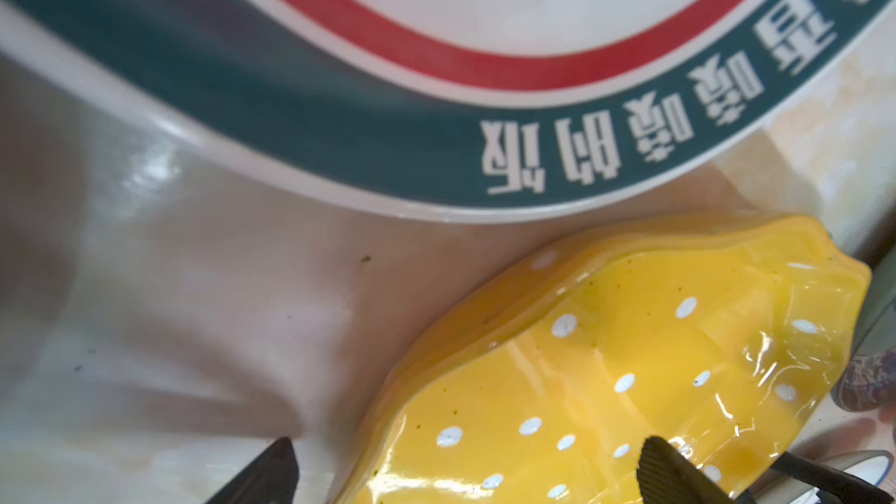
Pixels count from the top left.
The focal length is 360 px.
how far is the hand from the dark-banded plate at [350, 113] at the finger tips
In centimeters, please. A rough figure will do. Digits only.
Answer:
8
